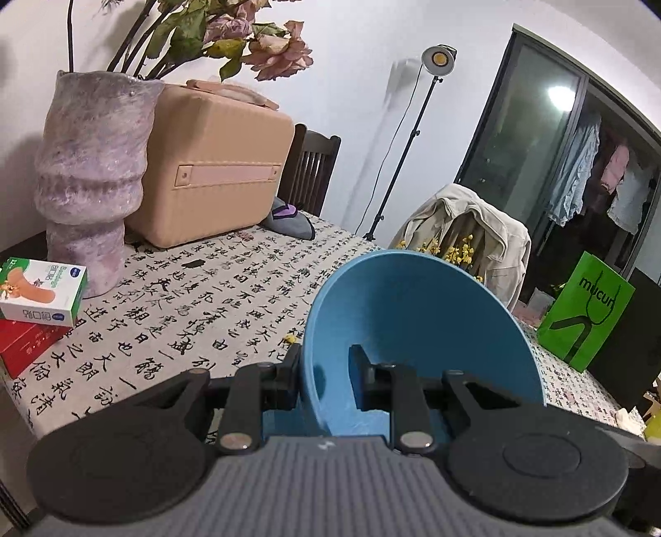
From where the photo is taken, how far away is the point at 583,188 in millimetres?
2006

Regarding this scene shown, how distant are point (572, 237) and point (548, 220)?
0.724 meters

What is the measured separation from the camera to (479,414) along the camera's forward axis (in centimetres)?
6.7

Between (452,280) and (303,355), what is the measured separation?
0.118 metres

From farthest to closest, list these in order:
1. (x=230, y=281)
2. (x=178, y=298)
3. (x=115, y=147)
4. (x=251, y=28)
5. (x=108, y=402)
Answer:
(x=230, y=281) → (x=178, y=298) → (x=251, y=28) → (x=115, y=147) → (x=108, y=402)

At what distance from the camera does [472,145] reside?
6.031 feet

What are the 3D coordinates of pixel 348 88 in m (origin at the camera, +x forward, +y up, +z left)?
(1.138, 0.792, -0.084)

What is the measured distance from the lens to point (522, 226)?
124.9 cm

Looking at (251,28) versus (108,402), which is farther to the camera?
(251,28)

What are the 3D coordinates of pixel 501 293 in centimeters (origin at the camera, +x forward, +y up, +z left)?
(128.4, -8.7, -80.8)

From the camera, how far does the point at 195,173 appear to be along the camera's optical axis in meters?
0.395

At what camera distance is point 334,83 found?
1.007 meters

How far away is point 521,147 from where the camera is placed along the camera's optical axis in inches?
70.04

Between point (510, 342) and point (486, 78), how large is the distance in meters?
2.208

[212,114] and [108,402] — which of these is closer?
[108,402]

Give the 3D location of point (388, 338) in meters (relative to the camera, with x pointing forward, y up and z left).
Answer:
(0.201, -0.042, -0.040)

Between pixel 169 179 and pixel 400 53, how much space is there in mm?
1783

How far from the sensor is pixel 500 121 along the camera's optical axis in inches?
69.50

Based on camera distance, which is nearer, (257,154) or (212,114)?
(212,114)

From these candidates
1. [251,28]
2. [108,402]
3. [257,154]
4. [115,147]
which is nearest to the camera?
[108,402]

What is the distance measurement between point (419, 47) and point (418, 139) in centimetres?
67.7

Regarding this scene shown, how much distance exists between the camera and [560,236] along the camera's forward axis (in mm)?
2749

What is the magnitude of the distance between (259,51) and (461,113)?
191.2 centimetres
